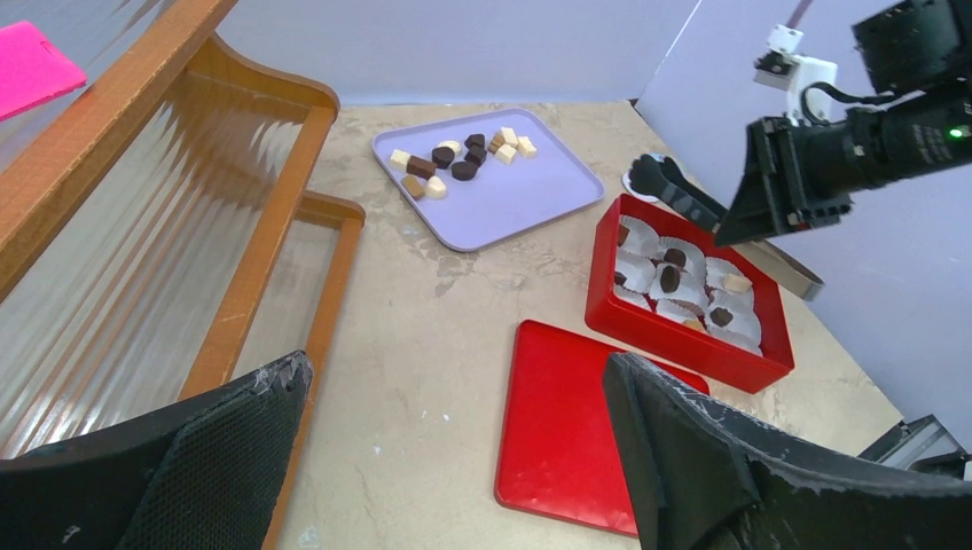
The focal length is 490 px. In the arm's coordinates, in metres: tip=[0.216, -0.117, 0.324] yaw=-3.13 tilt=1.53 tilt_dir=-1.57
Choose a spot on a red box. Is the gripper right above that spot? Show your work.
Red box: pixel (616, 317)
Going straight down, the gripper lands: below the picture
Offset right in the picture ≈ 0.241 m
Offset up in the picture ≈ 0.255 m
Picture right, in the arm's axes = (cos(yaw), sin(yaw)) = (cos(-3.13), sin(-3.13)) = (-1.000, -0.012)
Picture up, in the arm's axes = (-sin(yaw), cos(yaw)) = (0.012, -1.000)
Move = offset right × picture right + offset up × picture up = 0.241 × (-1.000, -0.012) + 0.255 × (0.012, -1.000) = (-0.238, -0.258) m
New position = tip + move = (0.216, -0.117) + (-0.238, -0.258) = (-0.022, -0.375) m
Distance to move = √((-0.238)² + (-0.258)²) = 0.351 m
Lined up (within 0.02 m)? 0.351 ≥ 0.02, so no
